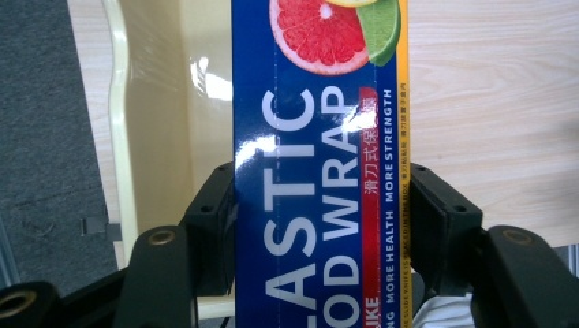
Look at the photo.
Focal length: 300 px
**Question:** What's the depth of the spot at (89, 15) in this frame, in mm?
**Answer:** I'd estimate 304 mm.

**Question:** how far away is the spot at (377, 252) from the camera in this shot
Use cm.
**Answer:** 8.4 cm from the camera.

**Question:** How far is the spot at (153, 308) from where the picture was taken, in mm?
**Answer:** Close to 48 mm.

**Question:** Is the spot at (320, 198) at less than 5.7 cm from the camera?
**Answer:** no

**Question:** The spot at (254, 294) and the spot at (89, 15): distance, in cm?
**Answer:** Approximately 35.2 cm.

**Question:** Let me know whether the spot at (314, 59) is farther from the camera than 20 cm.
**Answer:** no

